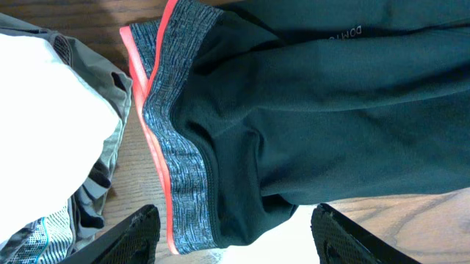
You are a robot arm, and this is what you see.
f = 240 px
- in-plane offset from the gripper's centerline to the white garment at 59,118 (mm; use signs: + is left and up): [100, 20]
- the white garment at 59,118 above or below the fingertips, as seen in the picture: above
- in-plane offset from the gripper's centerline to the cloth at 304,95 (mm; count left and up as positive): [-58, 11]
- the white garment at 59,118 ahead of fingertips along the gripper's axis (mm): 53
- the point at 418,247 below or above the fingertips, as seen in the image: below
